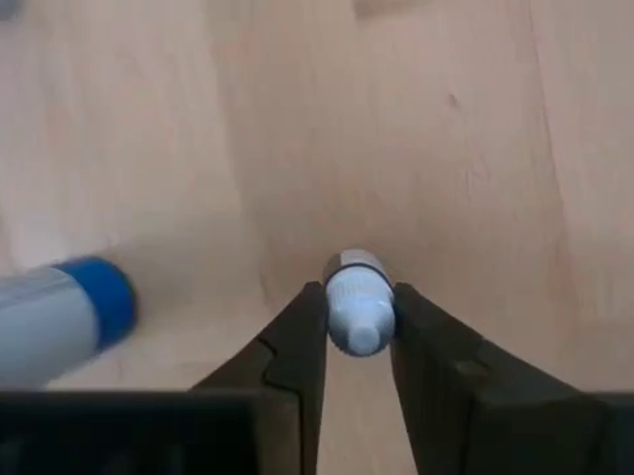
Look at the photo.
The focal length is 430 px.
The real-world distance between the point at <159, 226> and the tiny white-capped food coloring bottle near <358, 304> is approximately 3 inches.
The real-world distance between the point at <308, 453> and the point at <499, 60> is approximately 4 inches.
The real-world distance between the point at <621, 256> and the point at <16, 144> is approximately 8 inches.
The real-world distance between the point at <262, 191> and the point at <312, 397> is approximately 3 inches.
